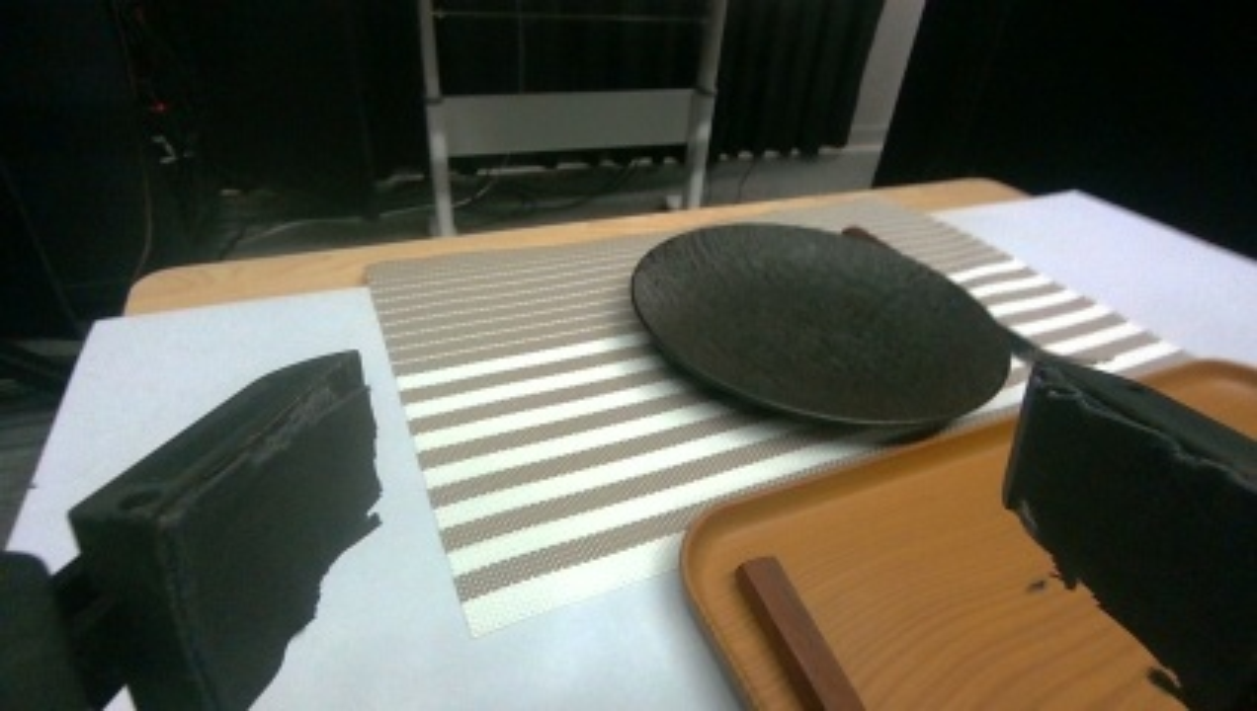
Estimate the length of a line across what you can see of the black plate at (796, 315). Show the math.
Physical size ≈ 20.1 cm
Edge pixels: (633, 288), (1008, 363)
Size in pixels = √((1008 - 633)² + (363 - 288)²) = 382 px
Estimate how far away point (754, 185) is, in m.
2.351
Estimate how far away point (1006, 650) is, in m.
0.219
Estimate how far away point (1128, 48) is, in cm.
101.4
